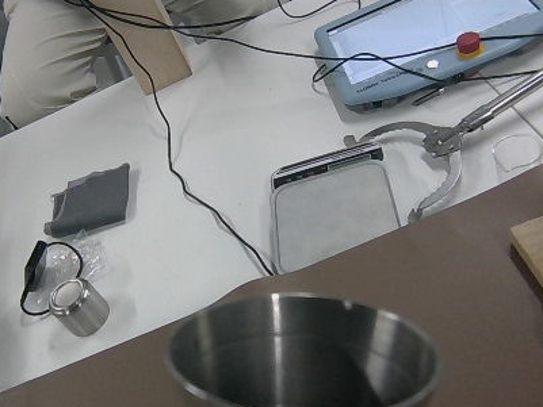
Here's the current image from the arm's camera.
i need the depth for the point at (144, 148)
99.9 centimetres

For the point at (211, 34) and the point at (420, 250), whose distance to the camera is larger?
the point at (211, 34)

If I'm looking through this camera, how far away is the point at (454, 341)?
48.8 centimetres

